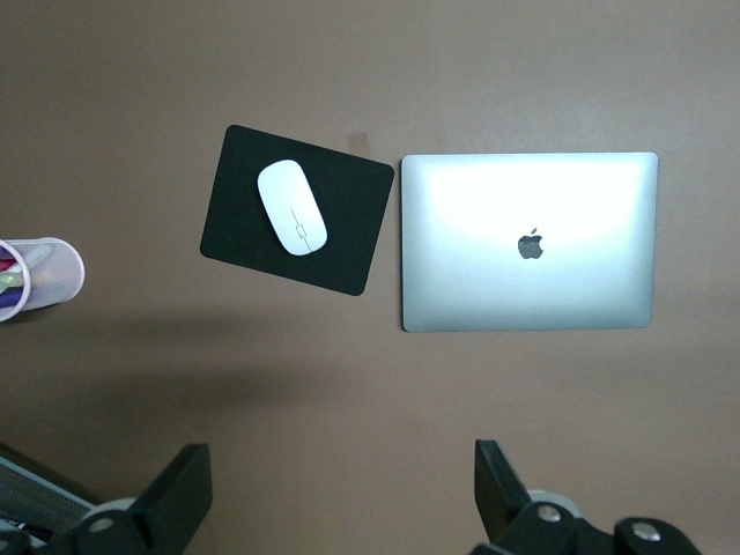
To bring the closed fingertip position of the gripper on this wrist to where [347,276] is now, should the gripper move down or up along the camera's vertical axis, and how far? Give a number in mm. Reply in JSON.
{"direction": "up", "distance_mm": 69}

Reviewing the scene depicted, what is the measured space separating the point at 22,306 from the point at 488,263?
1.665ft

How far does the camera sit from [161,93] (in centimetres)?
52.3

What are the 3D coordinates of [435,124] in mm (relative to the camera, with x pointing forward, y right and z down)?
(526, 73, -186)

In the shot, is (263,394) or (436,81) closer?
(436,81)

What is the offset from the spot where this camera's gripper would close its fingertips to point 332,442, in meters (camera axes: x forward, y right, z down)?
(0.405, -0.042, 0.141)

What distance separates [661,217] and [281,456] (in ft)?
1.821

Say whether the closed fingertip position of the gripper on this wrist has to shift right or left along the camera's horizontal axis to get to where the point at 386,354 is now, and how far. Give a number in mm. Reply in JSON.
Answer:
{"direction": "right", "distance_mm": 27}

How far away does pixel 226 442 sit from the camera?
22.41 inches

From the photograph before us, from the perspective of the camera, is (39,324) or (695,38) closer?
(695,38)

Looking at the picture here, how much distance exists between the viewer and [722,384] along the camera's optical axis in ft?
1.834

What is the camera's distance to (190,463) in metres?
0.134

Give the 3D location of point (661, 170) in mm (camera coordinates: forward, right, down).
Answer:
(530, 344, -134)

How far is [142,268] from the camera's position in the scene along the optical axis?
21.47 inches

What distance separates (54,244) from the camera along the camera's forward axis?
0.528 m

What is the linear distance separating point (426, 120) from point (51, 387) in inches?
22.50

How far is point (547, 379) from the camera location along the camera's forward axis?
0.559m

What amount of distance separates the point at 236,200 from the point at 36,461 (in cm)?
42.8

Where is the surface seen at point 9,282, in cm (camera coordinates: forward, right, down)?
(44.2, -36.2, 0.0)

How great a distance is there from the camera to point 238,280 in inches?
21.52

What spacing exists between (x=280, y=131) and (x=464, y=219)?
241mm

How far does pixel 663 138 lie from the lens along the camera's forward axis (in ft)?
1.725

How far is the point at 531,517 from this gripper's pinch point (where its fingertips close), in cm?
7.7

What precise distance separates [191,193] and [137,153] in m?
0.080
